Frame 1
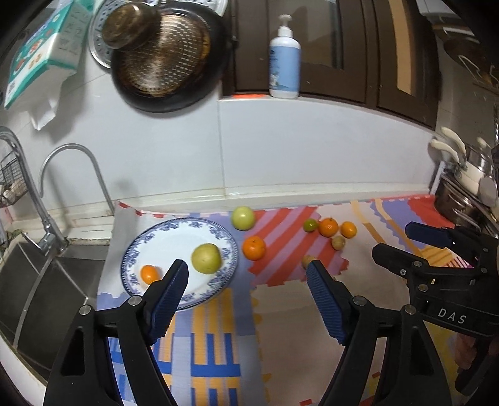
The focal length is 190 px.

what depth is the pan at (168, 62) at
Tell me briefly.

From the viewpoint of this photo, the pan at (168, 62) is 8.4 inches away.

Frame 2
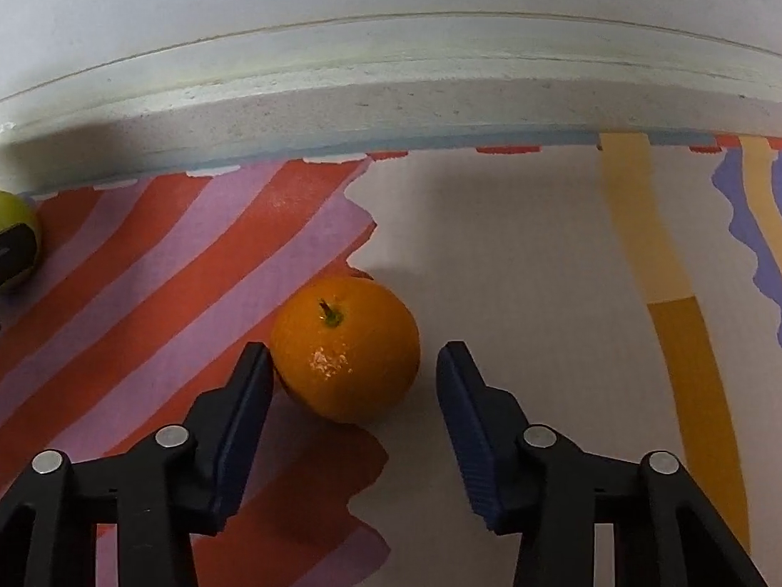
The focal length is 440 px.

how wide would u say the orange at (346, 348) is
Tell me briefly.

Width-wise, the orange at (346, 348) comes in at 1.5 inches.

